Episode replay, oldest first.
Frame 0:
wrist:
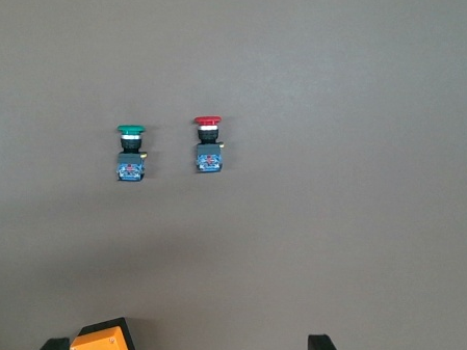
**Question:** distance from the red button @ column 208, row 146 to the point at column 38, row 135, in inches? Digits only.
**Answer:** 9.9

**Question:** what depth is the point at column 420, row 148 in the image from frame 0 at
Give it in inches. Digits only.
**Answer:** 24.0

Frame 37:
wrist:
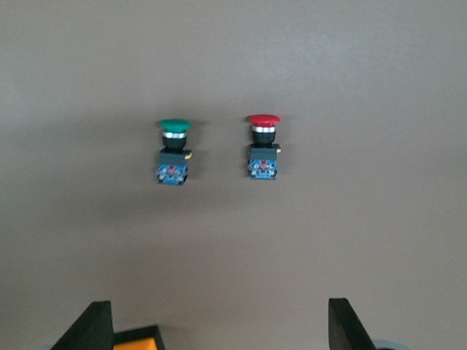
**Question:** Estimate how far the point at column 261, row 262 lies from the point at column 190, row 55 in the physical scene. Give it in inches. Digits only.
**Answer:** 11.5

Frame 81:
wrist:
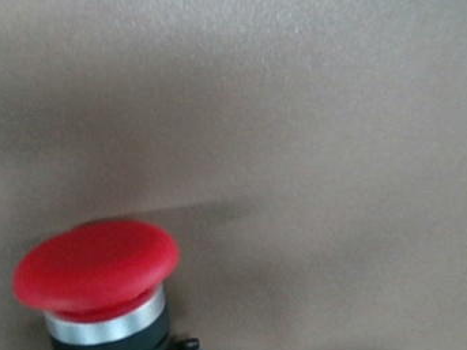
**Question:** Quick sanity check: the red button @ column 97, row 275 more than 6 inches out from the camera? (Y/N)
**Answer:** N

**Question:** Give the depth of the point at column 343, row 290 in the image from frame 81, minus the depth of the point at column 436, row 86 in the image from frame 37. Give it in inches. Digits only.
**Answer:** -11.8

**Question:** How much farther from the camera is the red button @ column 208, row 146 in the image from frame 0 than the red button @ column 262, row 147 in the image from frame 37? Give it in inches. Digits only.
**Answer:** 4.5

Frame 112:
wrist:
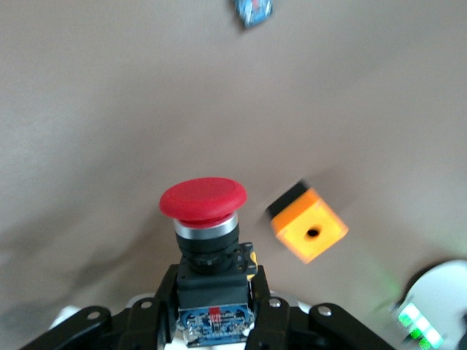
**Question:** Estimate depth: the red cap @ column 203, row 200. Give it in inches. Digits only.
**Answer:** 4.8

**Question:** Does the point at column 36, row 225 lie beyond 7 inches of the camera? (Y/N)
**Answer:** Y

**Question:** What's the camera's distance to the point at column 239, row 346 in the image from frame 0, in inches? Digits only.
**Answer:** 25.0

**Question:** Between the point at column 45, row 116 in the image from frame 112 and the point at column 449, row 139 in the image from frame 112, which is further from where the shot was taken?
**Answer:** point at column 449, row 139 in the image from frame 112

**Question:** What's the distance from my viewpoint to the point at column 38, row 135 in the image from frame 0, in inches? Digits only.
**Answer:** 23.0

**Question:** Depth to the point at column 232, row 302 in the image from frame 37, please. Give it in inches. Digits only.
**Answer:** 20.9

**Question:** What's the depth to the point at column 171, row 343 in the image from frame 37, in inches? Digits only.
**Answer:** 21.6

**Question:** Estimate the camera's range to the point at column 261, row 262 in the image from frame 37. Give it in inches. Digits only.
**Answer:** 20.3

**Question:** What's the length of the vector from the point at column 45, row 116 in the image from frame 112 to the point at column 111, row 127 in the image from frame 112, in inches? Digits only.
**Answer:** 2.9

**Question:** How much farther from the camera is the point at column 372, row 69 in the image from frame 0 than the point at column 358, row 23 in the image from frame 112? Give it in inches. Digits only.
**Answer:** 10.1

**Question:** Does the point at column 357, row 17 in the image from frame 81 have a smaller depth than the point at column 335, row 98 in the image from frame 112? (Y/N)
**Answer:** Y

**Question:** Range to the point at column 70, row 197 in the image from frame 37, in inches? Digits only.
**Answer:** 19.6

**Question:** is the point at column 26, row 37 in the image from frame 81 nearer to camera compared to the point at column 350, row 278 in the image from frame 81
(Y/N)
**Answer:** Y

